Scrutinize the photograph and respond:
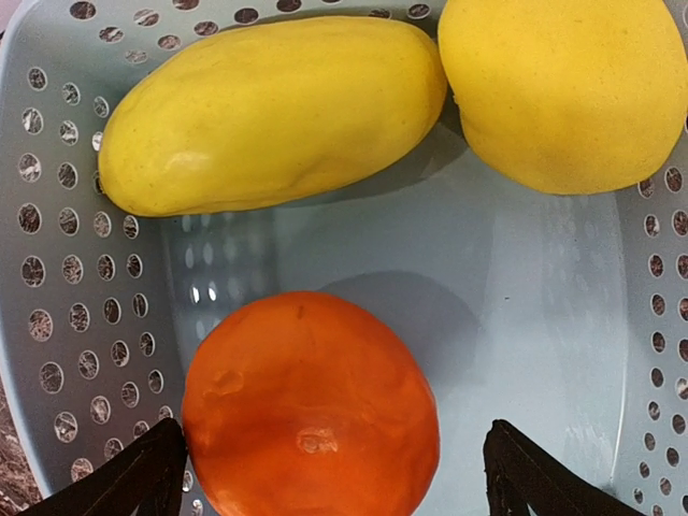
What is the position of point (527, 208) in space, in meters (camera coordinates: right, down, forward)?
(0.074, -0.019, 0.127)

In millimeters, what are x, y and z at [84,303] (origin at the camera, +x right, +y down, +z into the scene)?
(-77, 14, 95)

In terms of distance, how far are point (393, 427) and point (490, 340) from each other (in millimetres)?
66

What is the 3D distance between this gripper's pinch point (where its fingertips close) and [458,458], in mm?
70

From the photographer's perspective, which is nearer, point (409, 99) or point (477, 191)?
point (409, 99)

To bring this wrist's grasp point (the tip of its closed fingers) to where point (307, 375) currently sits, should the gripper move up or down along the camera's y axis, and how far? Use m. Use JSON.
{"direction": "up", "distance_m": 0.024}

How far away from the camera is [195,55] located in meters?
0.091

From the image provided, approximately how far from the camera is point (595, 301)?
4.84 inches

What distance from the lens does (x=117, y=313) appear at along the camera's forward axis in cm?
11.0

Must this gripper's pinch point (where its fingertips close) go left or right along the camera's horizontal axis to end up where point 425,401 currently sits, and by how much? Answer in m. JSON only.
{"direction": "right", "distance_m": 0.024}

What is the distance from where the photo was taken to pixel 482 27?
7.2 centimetres

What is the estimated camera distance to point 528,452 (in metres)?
0.071

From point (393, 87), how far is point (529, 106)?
0.120 ft

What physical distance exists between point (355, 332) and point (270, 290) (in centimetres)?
5.6

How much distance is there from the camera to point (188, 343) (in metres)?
0.142

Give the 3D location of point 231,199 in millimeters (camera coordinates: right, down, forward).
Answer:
(-29, -17, 101)

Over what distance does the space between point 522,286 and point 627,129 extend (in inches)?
3.00

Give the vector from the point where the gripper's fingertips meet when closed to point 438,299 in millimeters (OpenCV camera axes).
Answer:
(38, -37, 38)

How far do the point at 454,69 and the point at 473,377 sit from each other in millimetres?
108

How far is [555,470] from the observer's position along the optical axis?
62 mm

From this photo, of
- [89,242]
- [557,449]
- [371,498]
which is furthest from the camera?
[557,449]

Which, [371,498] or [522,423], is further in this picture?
[522,423]

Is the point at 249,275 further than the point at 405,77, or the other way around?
the point at 249,275

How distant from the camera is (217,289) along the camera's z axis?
0.463 ft

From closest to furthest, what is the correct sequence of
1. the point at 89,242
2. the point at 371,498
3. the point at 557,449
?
1. the point at 371,498
2. the point at 89,242
3. the point at 557,449

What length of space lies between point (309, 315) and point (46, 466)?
8.5 cm

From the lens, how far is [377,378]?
8.6 centimetres
